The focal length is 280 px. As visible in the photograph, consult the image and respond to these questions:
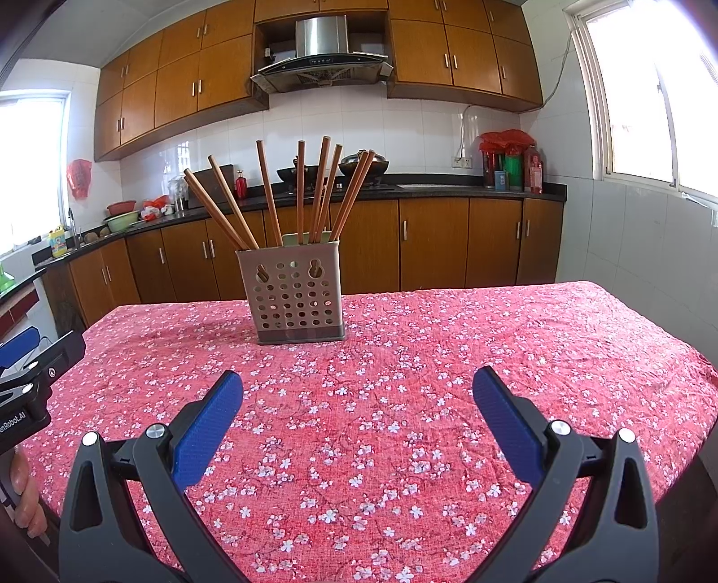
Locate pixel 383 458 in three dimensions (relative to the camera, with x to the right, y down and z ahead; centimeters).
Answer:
(2.2, 14.7, 21.3)

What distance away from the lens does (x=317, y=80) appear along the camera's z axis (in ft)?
4.931

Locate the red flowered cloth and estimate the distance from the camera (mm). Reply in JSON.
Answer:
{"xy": [449, 358], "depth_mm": 345}

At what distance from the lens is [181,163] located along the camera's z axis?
184.6cm

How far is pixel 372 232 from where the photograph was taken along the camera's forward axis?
5.073 ft

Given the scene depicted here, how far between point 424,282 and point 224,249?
49.23 inches

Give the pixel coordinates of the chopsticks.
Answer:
(299, 193)

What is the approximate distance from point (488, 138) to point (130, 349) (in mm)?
2339

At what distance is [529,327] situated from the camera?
0.392m

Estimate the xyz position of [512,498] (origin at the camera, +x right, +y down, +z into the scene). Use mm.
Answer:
(126, 170, 153)

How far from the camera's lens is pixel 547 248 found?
158.2 centimetres

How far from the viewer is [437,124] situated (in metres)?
1.808

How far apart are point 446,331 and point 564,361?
190 millimetres

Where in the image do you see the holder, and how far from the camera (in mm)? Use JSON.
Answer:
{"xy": [297, 293], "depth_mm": 370}

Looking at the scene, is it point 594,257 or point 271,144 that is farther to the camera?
point 271,144

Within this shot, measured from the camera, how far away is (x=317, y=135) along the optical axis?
6.007ft

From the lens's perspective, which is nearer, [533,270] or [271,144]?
[533,270]

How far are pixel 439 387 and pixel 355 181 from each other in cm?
24.9

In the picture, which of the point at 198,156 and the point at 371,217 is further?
the point at 198,156

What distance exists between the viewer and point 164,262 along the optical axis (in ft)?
5.148
